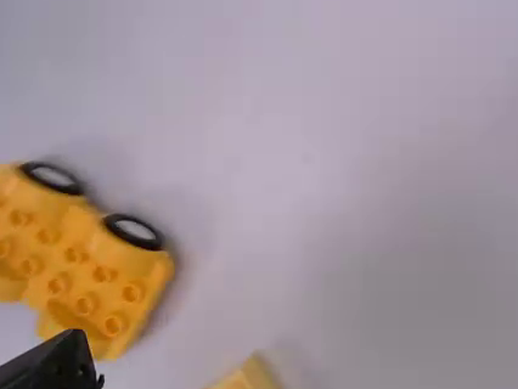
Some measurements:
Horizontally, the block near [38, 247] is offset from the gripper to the left.
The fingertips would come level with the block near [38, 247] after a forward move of 10.5 cm.
